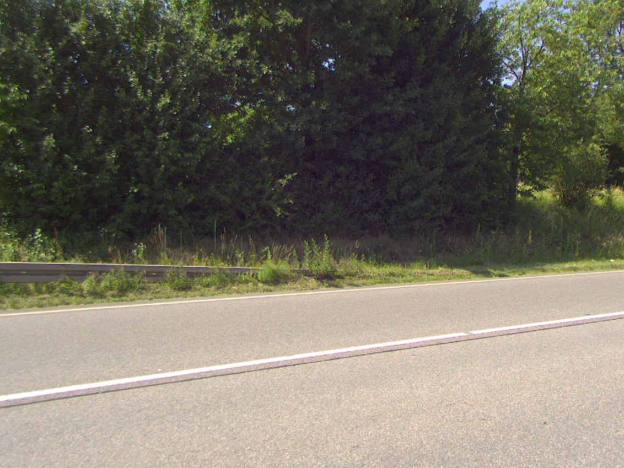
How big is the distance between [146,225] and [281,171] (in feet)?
12.7

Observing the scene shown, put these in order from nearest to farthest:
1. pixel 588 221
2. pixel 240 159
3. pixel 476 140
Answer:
pixel 240 159
pixel 476 140
pixel 588 221

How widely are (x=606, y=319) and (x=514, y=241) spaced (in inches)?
447

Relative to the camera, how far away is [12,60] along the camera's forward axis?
1202 cm

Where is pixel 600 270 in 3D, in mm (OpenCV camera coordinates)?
(7336, 899, 13498)

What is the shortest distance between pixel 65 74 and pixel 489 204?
1379 cm

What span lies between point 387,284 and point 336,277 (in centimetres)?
107

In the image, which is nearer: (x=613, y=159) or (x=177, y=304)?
(x=177, y=304)

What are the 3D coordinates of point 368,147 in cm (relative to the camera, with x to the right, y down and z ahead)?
(168, -244, 1583)

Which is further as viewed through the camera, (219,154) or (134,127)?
(219,154)

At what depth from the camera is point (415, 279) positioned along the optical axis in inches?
448

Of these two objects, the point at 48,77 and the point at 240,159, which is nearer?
the point at 48,77

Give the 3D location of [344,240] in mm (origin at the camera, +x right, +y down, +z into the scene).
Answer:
(894, 164, 14639)

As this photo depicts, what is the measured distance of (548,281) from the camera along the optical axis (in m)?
11.4

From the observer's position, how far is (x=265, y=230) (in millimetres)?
14400

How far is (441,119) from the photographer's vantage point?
53.5ft

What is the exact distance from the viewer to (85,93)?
12.1 meters

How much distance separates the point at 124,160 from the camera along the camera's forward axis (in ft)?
42.6

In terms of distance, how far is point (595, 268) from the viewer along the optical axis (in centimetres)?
1387

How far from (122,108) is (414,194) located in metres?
8.47

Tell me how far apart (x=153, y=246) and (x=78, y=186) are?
2050 millimetres

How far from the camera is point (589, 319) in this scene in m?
7.25

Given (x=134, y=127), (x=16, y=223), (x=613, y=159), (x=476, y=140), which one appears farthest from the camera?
(x=613, y=159)
